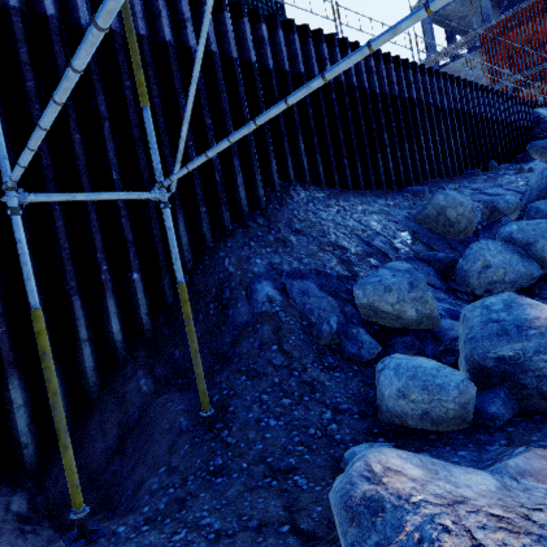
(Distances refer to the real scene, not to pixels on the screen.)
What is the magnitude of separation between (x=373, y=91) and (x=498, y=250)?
6.50 m

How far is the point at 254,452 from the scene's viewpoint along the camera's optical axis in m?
4.08

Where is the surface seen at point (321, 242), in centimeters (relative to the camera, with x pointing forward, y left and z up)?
(783, -85, 55)

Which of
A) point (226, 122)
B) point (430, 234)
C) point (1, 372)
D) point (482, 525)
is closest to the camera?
point (482, 525)

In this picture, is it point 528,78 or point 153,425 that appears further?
point 528,78

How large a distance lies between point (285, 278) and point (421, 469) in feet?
16.3

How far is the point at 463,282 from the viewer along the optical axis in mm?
7311

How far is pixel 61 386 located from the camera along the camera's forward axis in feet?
18.1

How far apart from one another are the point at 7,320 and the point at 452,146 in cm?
1420

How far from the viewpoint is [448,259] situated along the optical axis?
302 inches

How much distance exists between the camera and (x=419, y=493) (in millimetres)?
1814

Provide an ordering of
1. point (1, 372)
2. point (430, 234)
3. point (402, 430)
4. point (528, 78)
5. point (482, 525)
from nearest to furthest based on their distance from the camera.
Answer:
point (482, 525) → point (402, 430) → point (1, 372) → point (430, 234) → point (528, 78)

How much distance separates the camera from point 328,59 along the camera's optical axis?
10.6m

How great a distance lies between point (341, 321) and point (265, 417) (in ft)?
6.93

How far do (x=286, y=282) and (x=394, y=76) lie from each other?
886cm

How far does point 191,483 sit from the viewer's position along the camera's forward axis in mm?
3878

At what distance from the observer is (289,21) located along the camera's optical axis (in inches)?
390

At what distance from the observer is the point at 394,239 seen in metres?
8.31

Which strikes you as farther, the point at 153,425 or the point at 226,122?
the point at 226,122

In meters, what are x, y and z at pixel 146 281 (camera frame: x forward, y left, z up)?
(6.72, 2.13, -0.14)

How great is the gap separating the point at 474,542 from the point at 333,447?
7.89 feet

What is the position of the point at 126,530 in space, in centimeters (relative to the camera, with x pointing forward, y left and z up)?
(348, 132, -230)

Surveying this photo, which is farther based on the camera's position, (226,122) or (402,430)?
(226,122)
